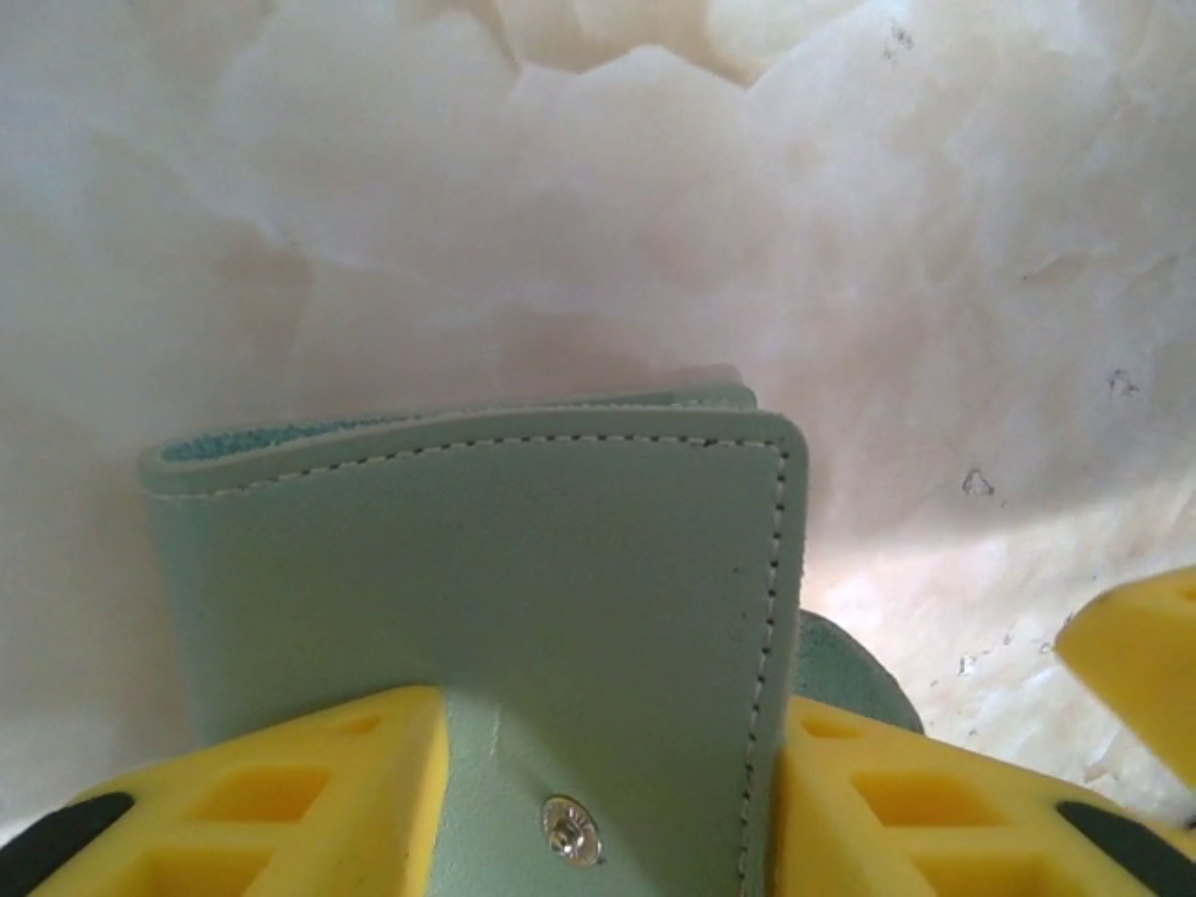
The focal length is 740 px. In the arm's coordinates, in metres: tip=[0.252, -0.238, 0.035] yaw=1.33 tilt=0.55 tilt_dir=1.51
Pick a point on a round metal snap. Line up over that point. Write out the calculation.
Round metal snap: pixel (570, 830)
Going straight down, the gripper lands at: (591, 723)
Error right in the image: about -0.009 m
Error up in the image: about -0.005 m
Image right, in the arm's axes = (cos(yaw), sin(yaw)) = (cos(1.33), sin(1.33)) = (0.238, 0.971)
Image up, in the arm's axes = (-sin(yaw), cos(yaw)) = (-0.971, 0.238)
Move = error right * image right + error up * image up = -0.009 * (0.238, 0.971) + (-0.005) * (-0.971, 0.238) = (0.003, -0.010) m
Goal = tip + move = (0.252, -0.238) + (0.003, -0.010) = (0.255, -0.248) m
Distance to move = sqrt(0.003^2 + (-0.010)^2) = 0.010 m
Lined up to begin with (within 0.02 m)? 0.010 < 0.02, so yes
